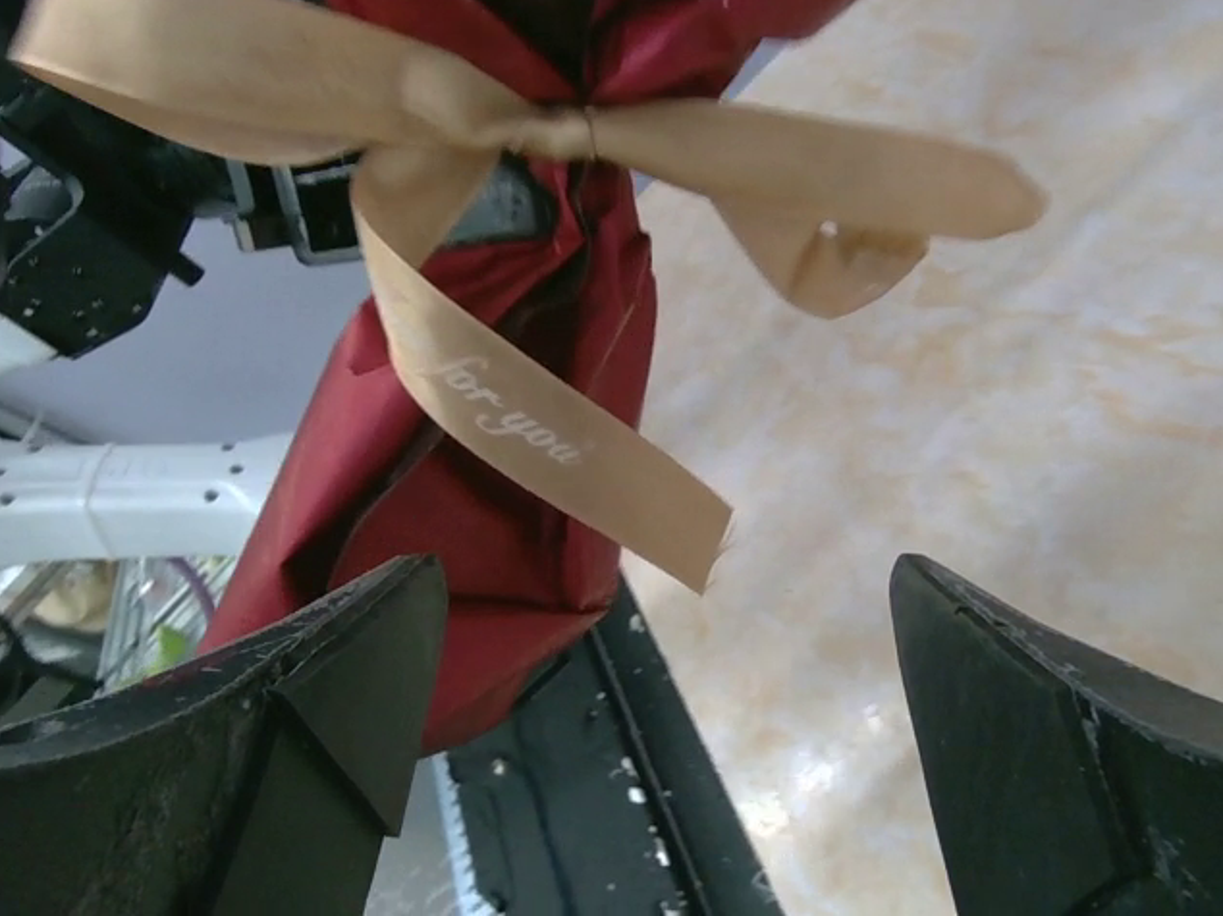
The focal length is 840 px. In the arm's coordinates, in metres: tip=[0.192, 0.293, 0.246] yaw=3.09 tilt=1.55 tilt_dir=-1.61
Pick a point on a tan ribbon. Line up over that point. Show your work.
Tan ribbon: at (253, 76)
Where the gripper would land: (1045, 849)
Offset right in the image ≈ -0.037 m
Offset up in the image ≈ 0.084 m
Image right, in the arm's axes = (cos(yaw), sin(yaw)) = (cos(3.09), sin(3.09)) = (-0.999, 0.052)
Image up, in the arm's axes = (-sin(yaw), cos(yaw)) = (-0.052, -0.999)
Move = offset right * image right + offset up * image up = -0.037 * (-0.999, 0.052) + 0.084 * (-0.052, -0.999) = (0.033, -0.086) m
New position = tip + move = (0.192, 0.293) + (0.033, -0.086) = (0.225, 0.207) m
Distance to move = sqrt(0.033^2 + (-0.086)^2) = 0.092 m
Already lined up (within 0.02 m)? 0.092 >= 0.02, so no
